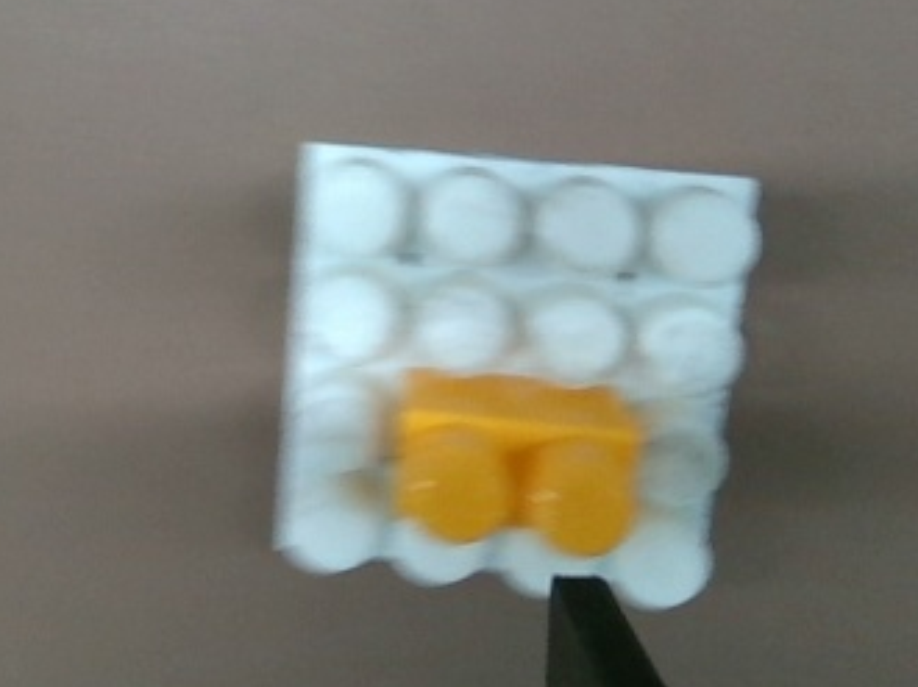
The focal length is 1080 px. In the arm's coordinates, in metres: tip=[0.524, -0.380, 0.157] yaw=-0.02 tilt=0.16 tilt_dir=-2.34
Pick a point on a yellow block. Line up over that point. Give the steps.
Yellow block: pixel (496, 454)
Where the gripper would land: (321, 305)
Error right in the picture ≈ 0.048 m
Error up in the picture ≈ -0.030 m
Picture right, in the arm's axes = (cos(yaw), sin(yaw)) = (cos(-0.02), sin(-0.02)) = (1.000, -0.020)
Picture up, in the arm's axes = (-sin(yaw), cos(yaw)) = (0.020, 1.000)
Move = error right · picture right + error up · picture up = 0.048 · (1.000, -0.020) + (-0.030) · (0.020, 1.000) = (0.047, -0.031) m
New position = tip + move = (0.524, -0.380) + (0.047, -0.031) = (0.571, -0.411) m
Distance to move = √(0.047² + (-0.031)²) = 0.056 m
Lined up to begin with (within 0.02 m)? 0.056 ≥ 0.02, so no
